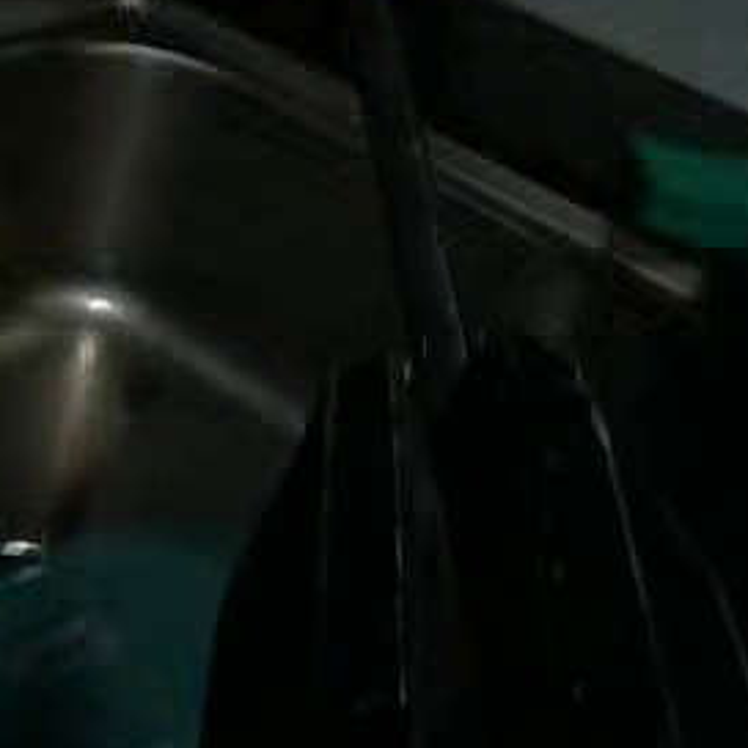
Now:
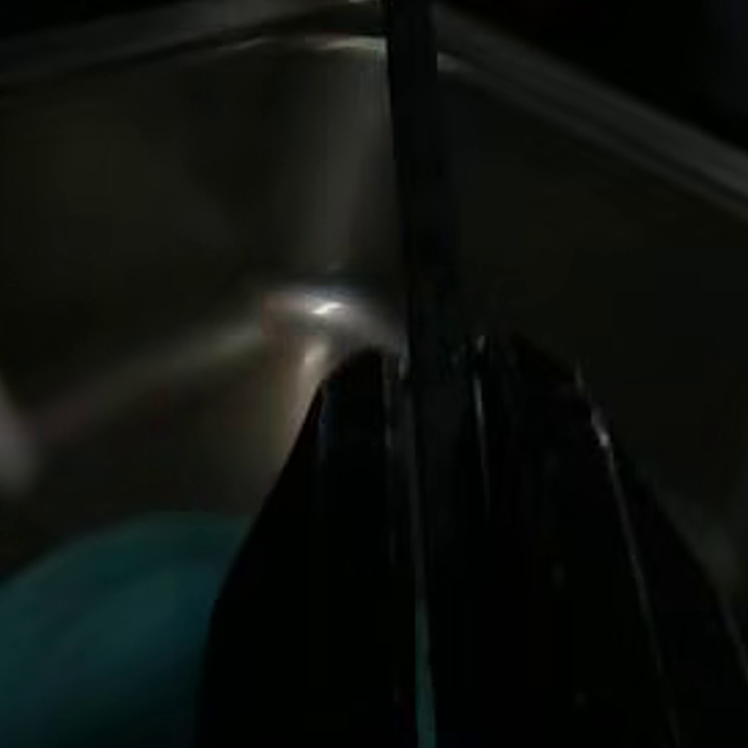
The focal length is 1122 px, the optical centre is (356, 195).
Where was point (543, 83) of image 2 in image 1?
[301, 90]
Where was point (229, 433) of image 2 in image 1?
[3, 429]
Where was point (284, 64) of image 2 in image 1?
[53, 69]
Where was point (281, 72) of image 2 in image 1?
[50, 77]
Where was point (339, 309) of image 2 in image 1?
[109, 304]
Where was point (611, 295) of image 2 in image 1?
[365, 284]
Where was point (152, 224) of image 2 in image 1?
out of view
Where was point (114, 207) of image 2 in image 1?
out of view
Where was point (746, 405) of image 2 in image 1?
hidden
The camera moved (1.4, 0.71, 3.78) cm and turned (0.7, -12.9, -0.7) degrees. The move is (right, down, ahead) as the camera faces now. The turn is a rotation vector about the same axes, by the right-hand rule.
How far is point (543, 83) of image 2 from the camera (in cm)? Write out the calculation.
Same point in image 1: (301, 90)
Lens distortion: small
With the camera's turn undone = (301, 90) rotated by (-0.7, 12.9, 0.7) degrees = (557, 103)
Parallax in y = 103 - 83 = 20 px
Pixels from centre = 103 - 195 = -92 px
Depth = (focal length * move down - pixels from centre * move ahead) / parallax = (1122 * 0.71 - (-92) * 3.78) / 20 = (796.62 - (-347.76)) / 20 = 1144.38 / 20 = 57.2 cm
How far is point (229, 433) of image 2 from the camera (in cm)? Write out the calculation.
Same point in image 1: (3, 429)
Lens distortion: small
With the camera's turn undone = (3, 429) rotated by (-0.7, 12.9, 0.7) degrees = (263, 430)
Parallax in x = 263 - 229 = 34 px
Pixels from centre = 263 - 356 = -93 px
Depth = (focal length * move right - pixels from centre * move ahead) / parallax = (1122 * 1.4 - (-93) * 3.78) / 34 = (1570.8 - (-351.54)) / 34 = 1922.34 / 34 = 56.5 cm
